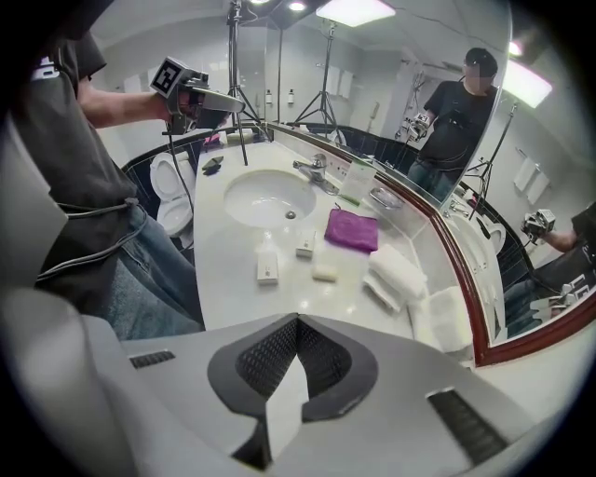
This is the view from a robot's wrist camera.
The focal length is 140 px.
Measured from the camera, the metal soap dish located at (383, 197) is 400 mm away.
Between the spot at pixel (341, 300) and the spot at pixel (194, 322), the one lying at greater depth is the spot at pixel (194, 322).
The camera sees the spot at pixel (386, 197) at a depth of 402 mm.
